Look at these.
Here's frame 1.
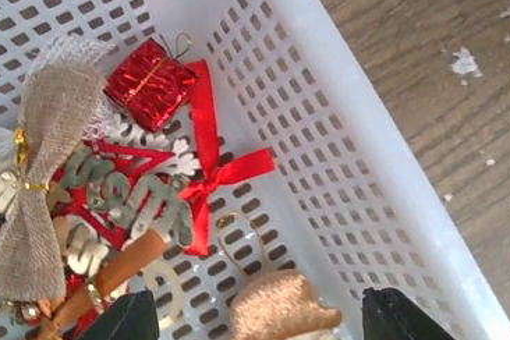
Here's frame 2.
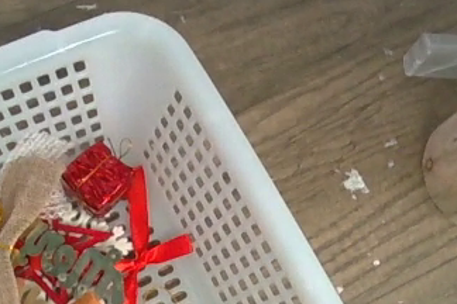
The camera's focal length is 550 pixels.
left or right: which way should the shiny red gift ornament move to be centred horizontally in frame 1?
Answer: Right.
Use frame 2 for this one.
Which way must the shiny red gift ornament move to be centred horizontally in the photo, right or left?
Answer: Right.
